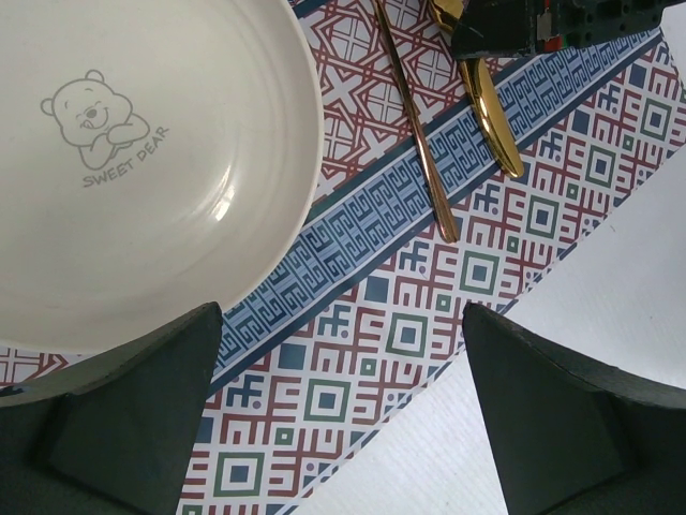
For my lab report, what is the width of the grey cartoon bear? (Unit: cm) Round it. Format: JSON -> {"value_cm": 3}
